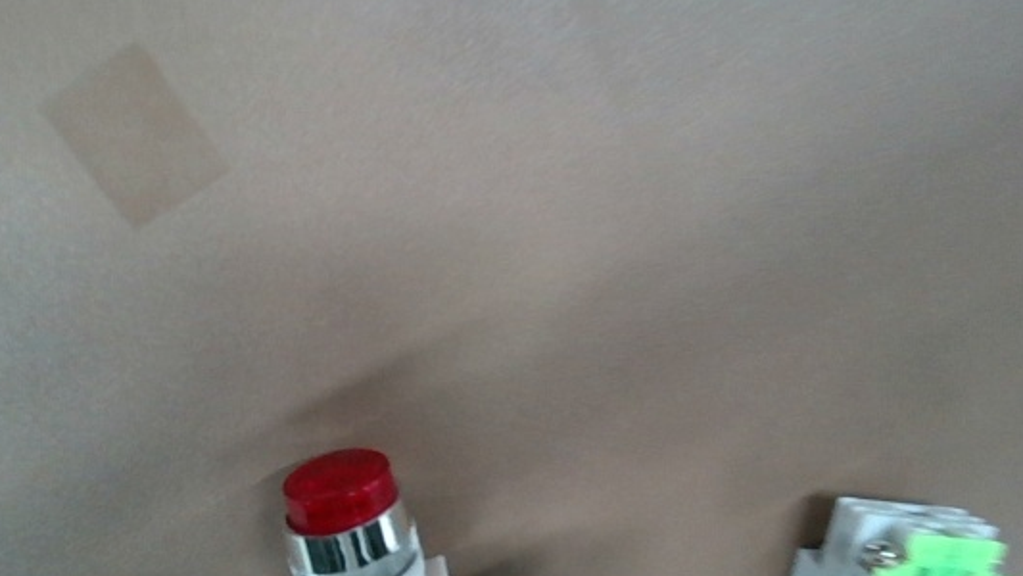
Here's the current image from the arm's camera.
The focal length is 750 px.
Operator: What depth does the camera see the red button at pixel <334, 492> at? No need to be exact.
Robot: 0.15 m.
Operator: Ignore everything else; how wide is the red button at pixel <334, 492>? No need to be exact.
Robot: 0.02 m.
